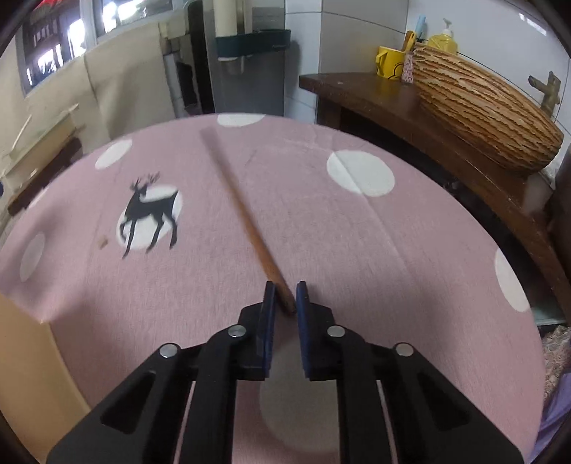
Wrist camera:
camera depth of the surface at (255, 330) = 8.2 centimetres
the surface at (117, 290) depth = 12.5 centimetres
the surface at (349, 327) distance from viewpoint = 11.6 centimetres
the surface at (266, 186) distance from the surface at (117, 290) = 14.8 centimetres
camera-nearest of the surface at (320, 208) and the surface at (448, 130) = the surface at (320, 208)
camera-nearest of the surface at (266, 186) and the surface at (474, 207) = the surface at (266, 186)
